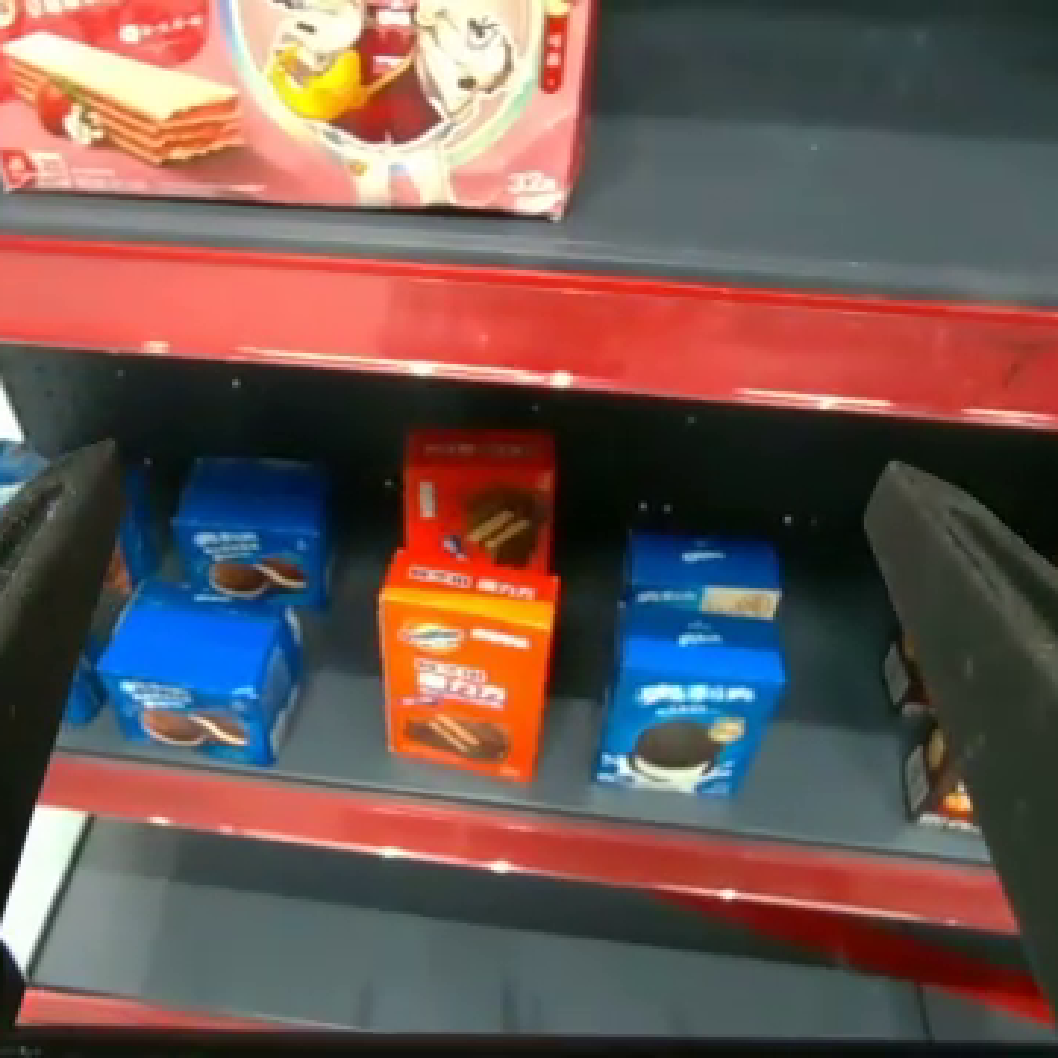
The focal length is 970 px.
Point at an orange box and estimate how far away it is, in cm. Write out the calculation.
Position in the image: (468, 618)
Opposite edges: (383, 653), (546, 678)
Size in pixels = √((546 − 383)² + (678 − 653)²) = 165 px
Actual size ≈ 10.2 cm
Distance from the camera = focal length × actual size / size in pixels = 970 × 10.2 / 165 = 60.0 cm
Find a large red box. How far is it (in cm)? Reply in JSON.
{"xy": [265, 101], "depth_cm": 34.3}
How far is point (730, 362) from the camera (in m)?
0.353
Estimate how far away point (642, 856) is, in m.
0.677
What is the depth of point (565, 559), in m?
0.809
